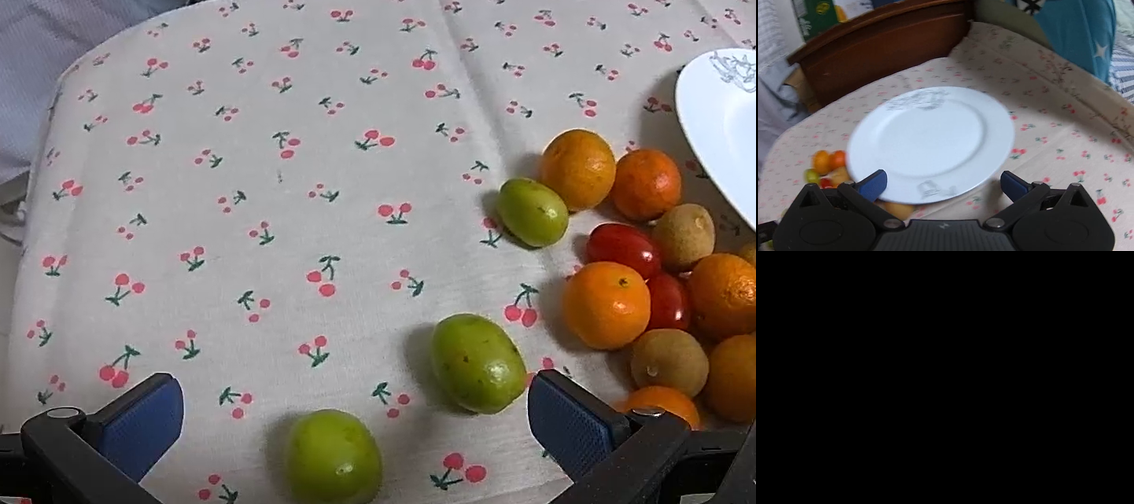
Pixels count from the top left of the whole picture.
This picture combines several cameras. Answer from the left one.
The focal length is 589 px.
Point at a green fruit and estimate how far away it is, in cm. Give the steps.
Position in the image: (333, 460)
Endpoints: (284, 461), (382, 461)
Size in the image = 382 - 284 = 98 px
Physical size: about 2.9 cm
Depth = focal length * physical size / size in the image = 589 * 2.9 / 98 = 17.4 cm
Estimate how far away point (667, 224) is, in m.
0.213
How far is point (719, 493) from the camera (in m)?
0.064
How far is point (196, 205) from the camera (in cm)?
26.0
